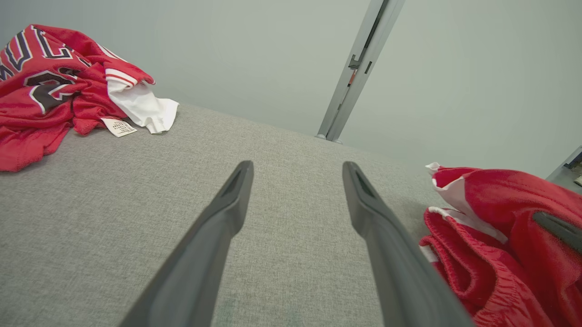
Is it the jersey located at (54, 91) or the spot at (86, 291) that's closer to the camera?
spot at (86, 291)
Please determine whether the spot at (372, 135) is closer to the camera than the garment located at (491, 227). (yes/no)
No.
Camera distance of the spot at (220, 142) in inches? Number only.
12.2
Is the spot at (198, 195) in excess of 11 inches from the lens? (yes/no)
No.
